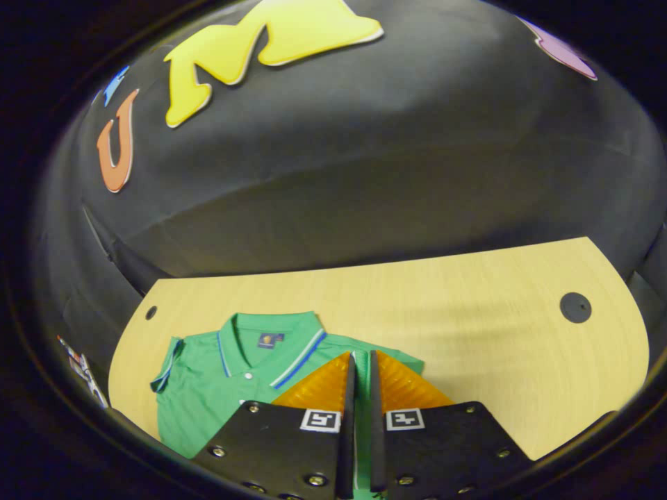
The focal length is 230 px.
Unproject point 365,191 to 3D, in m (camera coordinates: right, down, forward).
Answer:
(0.038, -0.081, 0.259)

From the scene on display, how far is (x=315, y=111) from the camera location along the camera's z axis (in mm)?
199

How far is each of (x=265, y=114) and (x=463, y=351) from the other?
37.5 cm

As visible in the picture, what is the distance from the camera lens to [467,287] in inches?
9.63

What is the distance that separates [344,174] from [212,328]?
0.345 m

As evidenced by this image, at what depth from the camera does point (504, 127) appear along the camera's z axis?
15.3 cm

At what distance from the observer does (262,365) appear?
0.234 meters

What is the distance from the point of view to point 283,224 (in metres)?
0.321

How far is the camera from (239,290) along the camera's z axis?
390 mm

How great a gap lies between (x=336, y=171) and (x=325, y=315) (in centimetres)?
20.9

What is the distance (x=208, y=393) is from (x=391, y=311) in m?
0.284

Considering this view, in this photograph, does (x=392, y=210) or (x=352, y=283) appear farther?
(x=352, y=283)

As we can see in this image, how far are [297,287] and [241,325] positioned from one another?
0.382ft

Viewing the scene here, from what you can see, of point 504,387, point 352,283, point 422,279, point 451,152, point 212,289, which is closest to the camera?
point 504,387

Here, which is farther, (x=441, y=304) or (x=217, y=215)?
(x=217, y=215)

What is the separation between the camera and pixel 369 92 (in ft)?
0.564

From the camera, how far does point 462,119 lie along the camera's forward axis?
0.166 metres

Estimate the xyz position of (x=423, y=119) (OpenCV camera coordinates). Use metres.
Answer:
(0.087, -0.155, 0.179)

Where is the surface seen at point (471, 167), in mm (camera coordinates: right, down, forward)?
(155, -112, 204)

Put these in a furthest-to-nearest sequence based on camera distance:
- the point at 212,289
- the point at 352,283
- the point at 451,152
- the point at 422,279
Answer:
the point at 212,289
the point at 352,283
the point at 422,279
the point at 451,152

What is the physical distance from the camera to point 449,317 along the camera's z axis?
221 mm

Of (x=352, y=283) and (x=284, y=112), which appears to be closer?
(x=284, y=112)

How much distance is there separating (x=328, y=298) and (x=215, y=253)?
0.851ft
